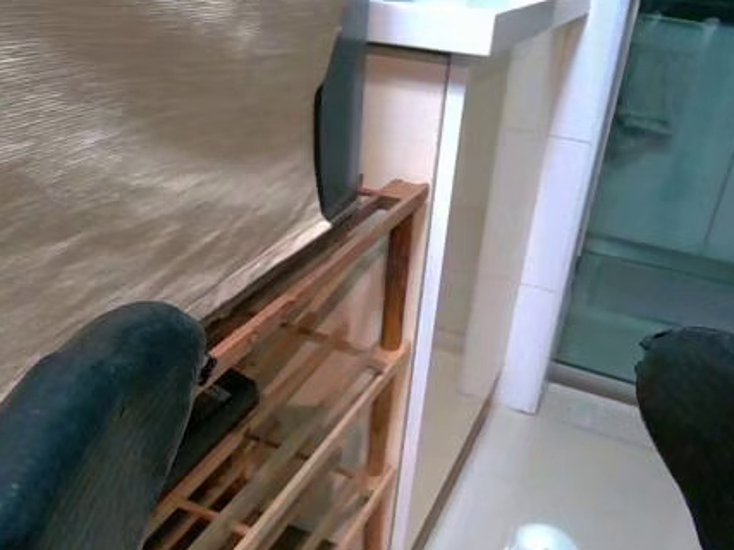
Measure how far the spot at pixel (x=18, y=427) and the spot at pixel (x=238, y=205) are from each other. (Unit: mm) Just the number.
333
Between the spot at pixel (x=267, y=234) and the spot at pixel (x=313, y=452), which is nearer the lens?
spot at pixel (x=267, y=234)
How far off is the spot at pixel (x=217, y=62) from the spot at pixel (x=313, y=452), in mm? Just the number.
407
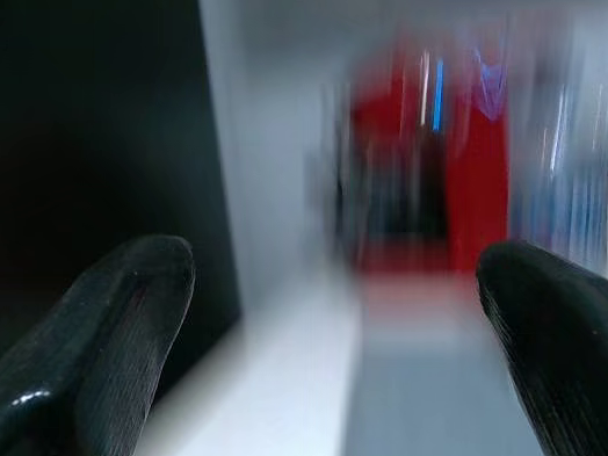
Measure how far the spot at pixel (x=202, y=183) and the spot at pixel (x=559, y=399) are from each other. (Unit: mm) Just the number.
780
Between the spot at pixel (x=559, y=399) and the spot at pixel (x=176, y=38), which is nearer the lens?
spot at pixel (x=559, y=399)
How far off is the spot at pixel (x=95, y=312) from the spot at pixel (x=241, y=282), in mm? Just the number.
868
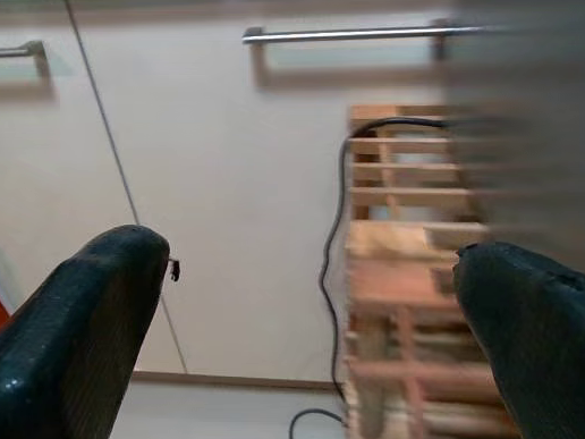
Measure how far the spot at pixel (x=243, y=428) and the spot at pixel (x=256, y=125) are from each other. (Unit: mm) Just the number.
590
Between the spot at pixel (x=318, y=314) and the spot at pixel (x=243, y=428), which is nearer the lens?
spot at pixel (x=318, y=314)
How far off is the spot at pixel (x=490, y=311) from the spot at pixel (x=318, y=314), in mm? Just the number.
635
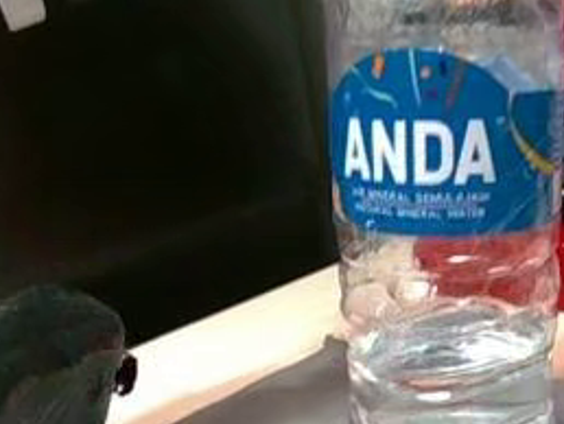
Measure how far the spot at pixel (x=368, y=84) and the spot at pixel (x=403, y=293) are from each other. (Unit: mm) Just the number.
52
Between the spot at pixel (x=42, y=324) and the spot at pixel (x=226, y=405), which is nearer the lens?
spot at pixel (x=42, y=324)
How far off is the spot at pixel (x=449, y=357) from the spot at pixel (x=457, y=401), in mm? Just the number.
12
